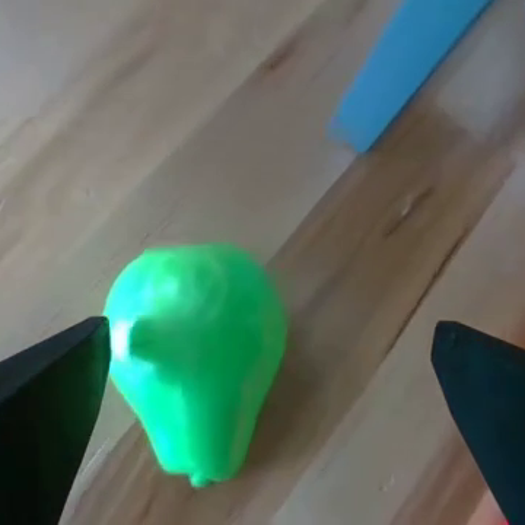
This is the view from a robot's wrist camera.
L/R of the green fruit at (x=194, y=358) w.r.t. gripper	left
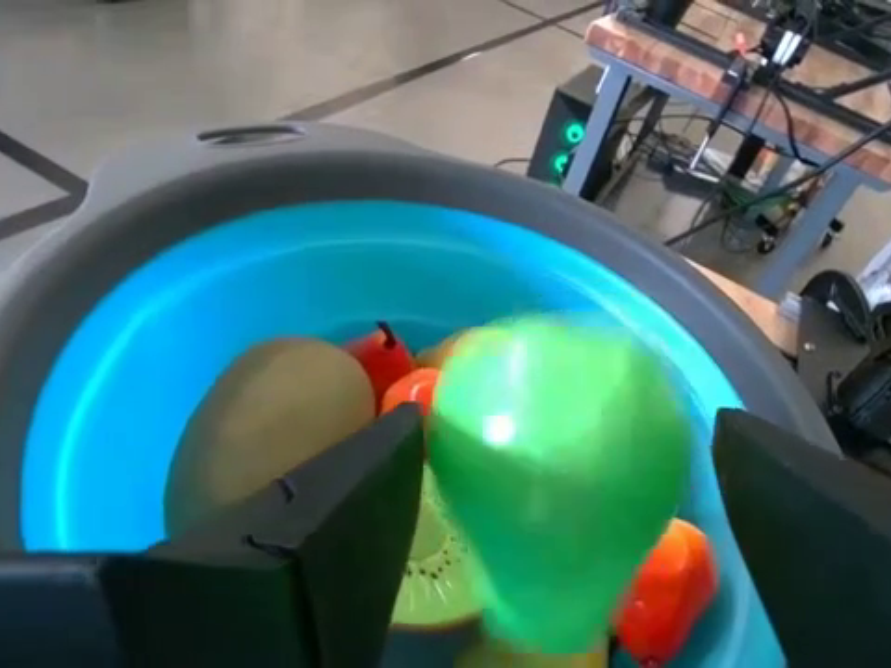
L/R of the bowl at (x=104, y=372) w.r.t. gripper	left
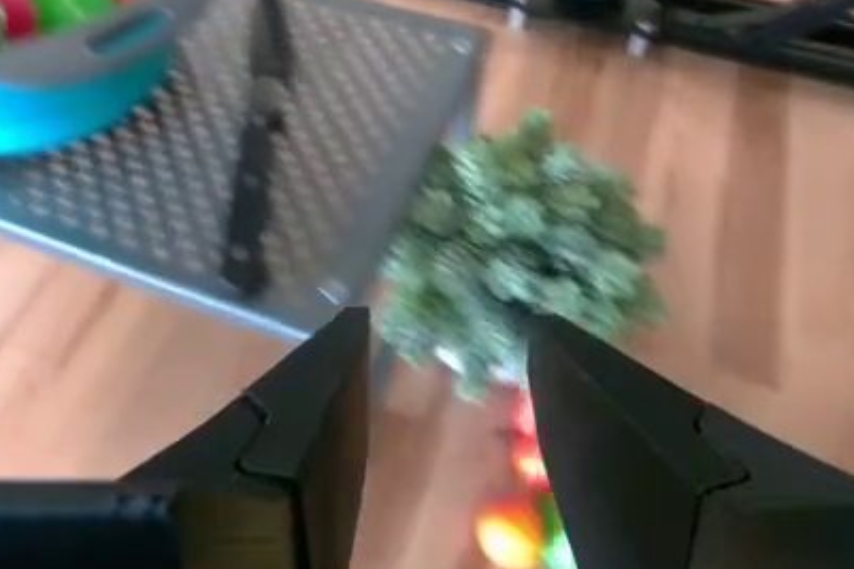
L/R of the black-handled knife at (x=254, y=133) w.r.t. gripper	left
